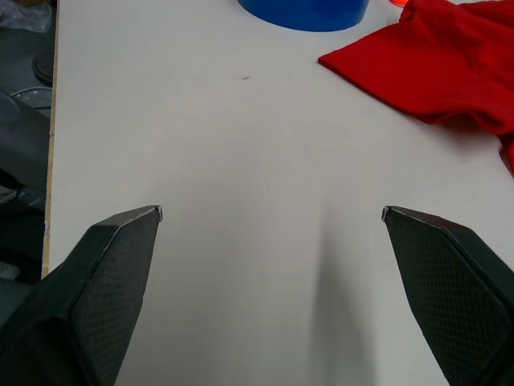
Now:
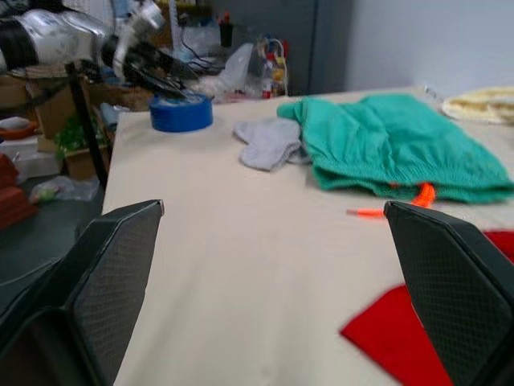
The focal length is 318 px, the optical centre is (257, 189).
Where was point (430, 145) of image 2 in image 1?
out of view
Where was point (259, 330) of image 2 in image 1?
[243, 56]
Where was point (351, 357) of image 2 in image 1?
[330, 77]
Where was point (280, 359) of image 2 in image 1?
[264, 74]
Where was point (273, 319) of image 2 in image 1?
[257, 50]
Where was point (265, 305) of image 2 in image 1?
[250, 41]
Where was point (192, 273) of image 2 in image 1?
[173, 14]
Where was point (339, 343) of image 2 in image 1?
[320, 68]
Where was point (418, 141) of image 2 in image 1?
out of view
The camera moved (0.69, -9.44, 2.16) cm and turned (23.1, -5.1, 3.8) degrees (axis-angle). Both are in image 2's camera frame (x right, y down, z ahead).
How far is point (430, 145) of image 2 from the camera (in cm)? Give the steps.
In image 1: out of view, so can't triangulate
Estimated depth ≈ 39.0 cm
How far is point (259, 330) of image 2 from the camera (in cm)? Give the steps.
In image 1: (243, 56)
Lens distortion: small
Corrected for the turn = (243, 56) rotated by (-23.1, 5.1, -3.8) degrees = (268, 191)
Shift in y = 191 - 330 = -139 px
Pixels from centre = 191 - 189 = 2 px
Depth = (focal length * move down - pixels from centre * move ahead) / shift = (318 * (-9.44) - 2 * 2.16) / (-139) = (-3001.92 - 4.32) / (-139) = -3006.24 / (-139) = 21.6 cm
